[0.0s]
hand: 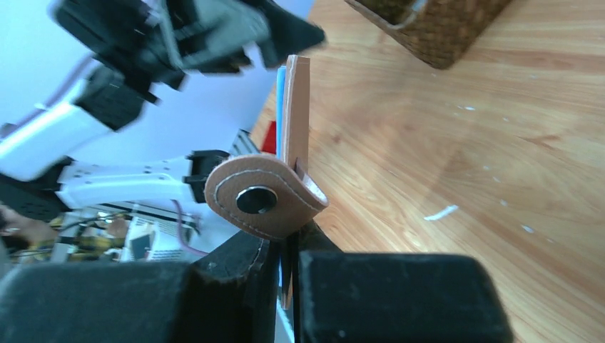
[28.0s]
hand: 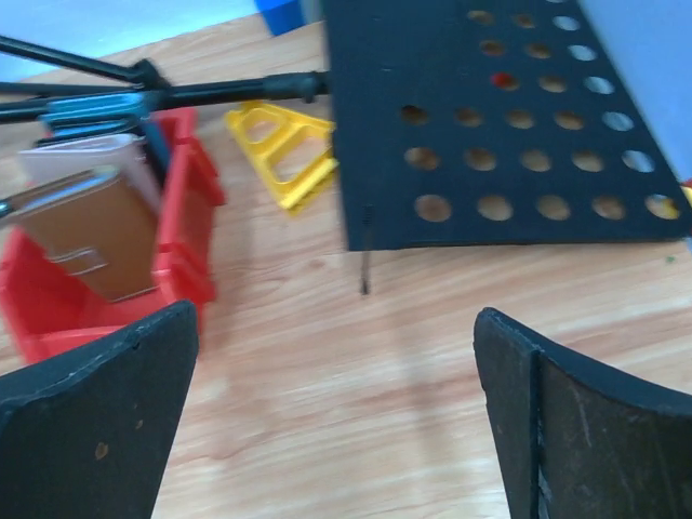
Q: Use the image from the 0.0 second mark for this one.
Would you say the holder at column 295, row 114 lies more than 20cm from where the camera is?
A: No.
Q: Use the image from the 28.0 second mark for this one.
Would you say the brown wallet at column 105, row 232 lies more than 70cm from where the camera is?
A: No.
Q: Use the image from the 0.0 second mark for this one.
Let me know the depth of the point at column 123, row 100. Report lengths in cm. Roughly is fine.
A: About 34cm.
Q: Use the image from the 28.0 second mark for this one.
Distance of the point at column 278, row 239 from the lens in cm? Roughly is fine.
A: About 38cm.
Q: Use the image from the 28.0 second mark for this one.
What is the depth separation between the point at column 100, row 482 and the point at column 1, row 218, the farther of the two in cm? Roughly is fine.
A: About 33cm.
